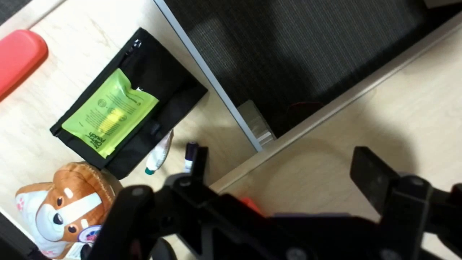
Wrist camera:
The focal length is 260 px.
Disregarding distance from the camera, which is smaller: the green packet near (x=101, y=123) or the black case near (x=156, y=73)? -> The green packet.
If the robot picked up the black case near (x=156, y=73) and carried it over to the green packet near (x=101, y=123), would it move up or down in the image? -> Down.
